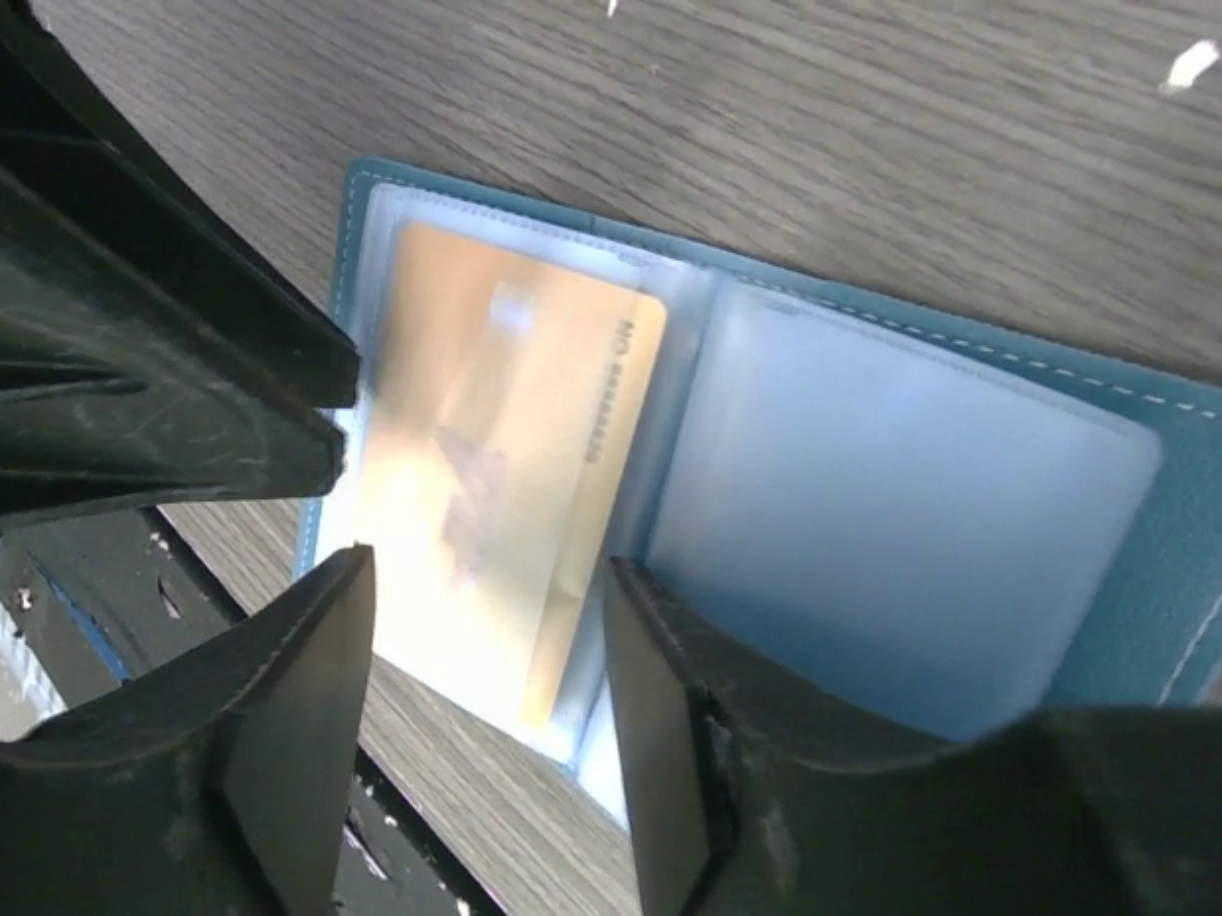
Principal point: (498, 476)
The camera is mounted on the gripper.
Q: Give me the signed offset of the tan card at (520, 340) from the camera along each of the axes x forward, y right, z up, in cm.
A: 15.3, 0.4, 2.4
